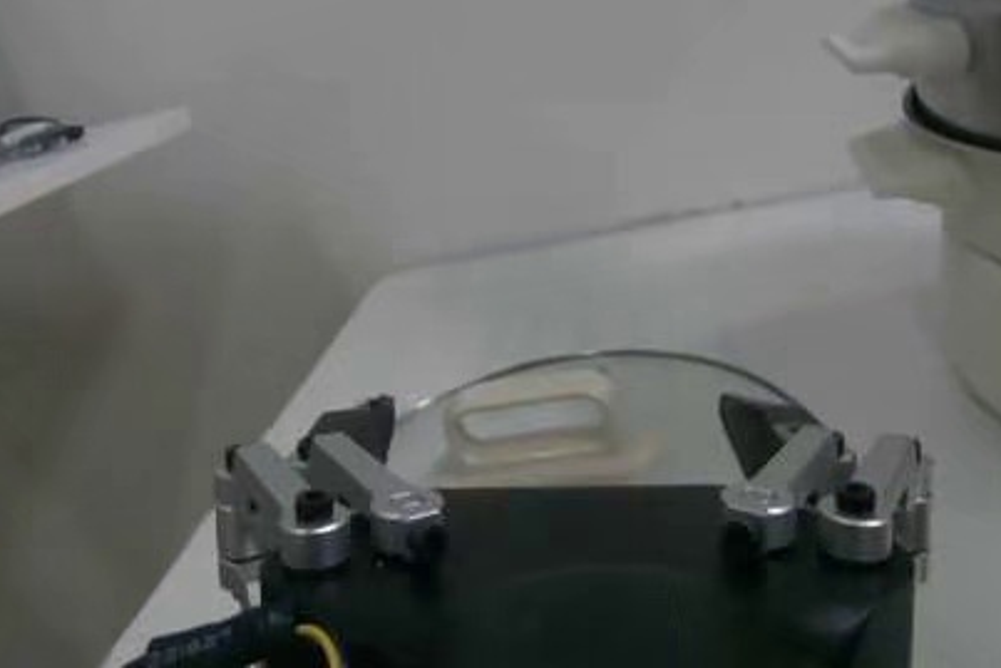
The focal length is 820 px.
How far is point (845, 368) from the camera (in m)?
0.469
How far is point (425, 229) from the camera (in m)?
0.788
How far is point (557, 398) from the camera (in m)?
0.388
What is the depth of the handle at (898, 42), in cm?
36.4
